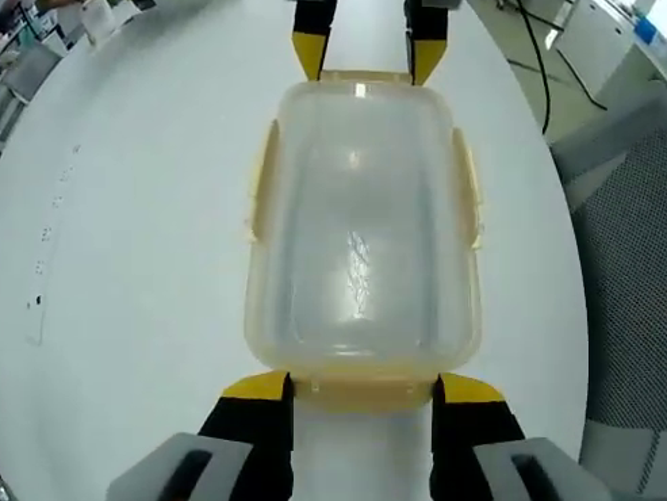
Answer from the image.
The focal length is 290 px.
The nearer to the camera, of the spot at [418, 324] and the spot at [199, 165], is the spot at [418, 324].
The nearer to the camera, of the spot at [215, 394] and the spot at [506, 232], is the spot at [215, 394].
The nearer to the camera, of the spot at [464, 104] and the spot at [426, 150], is the spot at [426, 150].
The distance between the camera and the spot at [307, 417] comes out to 0.172 meters.
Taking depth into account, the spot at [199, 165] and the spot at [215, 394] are 0.193 meters apart.
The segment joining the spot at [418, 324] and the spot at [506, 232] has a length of 0.118 meters.
